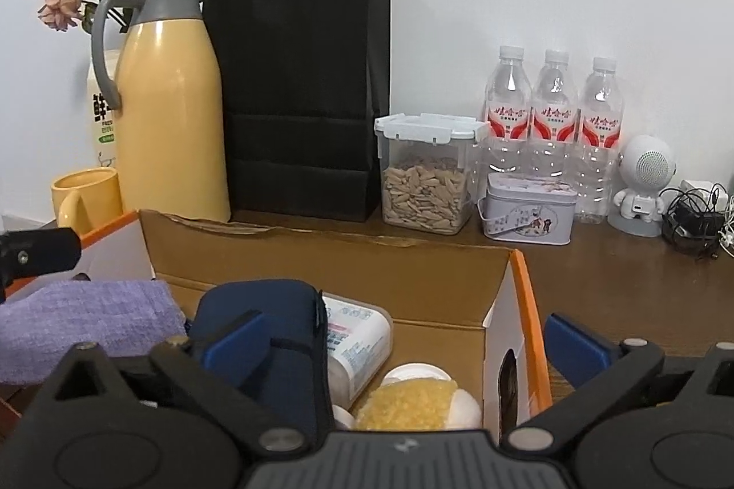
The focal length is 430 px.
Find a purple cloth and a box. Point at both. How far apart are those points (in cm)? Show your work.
Purple cloth: pixel (126, 316), depth ~ 21.8 cm
Box: pixel (430, 156), depth ~ 46.7 cm
Offset in the image plane ~ 23.8 cm
Depth offset = 46.7 - 21.8 = 24.9 cm
Total distance = sqrt(offset in the image plane**2 + depth offset**2) = sqrt(23.8**2 + 24.9**2) = 34.4 cm
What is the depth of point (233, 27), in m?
0.486
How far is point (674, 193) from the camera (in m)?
0.516
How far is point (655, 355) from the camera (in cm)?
7.9
